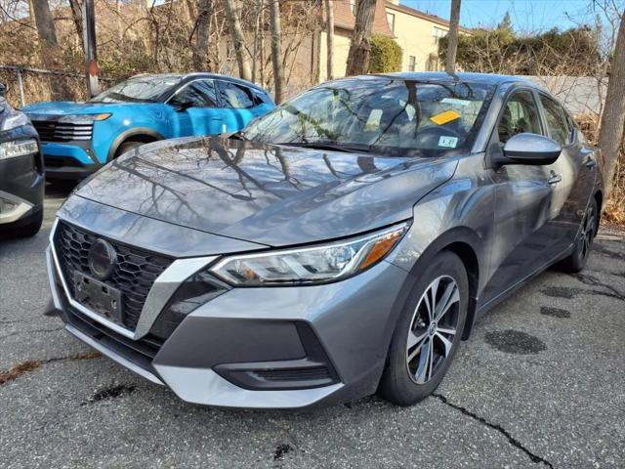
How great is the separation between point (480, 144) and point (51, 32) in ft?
39.6

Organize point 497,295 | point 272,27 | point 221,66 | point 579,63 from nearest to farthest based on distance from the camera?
point 497,295 → point 579,63 → point 272,27 → point 221,66

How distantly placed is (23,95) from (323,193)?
34.9 feet

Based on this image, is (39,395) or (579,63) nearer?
(39,395)

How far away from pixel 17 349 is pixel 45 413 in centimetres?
70

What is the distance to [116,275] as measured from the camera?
2.02 metres

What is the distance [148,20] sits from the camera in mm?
13914

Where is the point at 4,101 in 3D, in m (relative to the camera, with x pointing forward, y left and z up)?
(4.38, 2.64, 1.14)

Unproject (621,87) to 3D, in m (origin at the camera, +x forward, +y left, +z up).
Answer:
(6.58, -3.99, 1.90)

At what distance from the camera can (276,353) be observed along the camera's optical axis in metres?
1.85

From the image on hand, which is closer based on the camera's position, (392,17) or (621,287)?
(621,287)

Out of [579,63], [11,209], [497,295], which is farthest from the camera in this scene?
[579,63]

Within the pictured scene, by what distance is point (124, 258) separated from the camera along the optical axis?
1985mm

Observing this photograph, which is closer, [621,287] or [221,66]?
[621,287]

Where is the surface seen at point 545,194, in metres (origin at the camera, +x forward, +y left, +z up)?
(3.26, -1.49, 0.25)

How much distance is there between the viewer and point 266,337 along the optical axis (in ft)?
5.98

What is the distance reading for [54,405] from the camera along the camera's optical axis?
7.52ft

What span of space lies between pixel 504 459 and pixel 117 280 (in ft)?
5.68

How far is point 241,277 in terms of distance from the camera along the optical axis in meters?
1.83

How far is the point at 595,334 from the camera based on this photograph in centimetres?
338

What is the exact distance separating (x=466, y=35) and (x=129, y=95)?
2310 cm

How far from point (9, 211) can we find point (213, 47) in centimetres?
1263

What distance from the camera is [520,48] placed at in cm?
1164
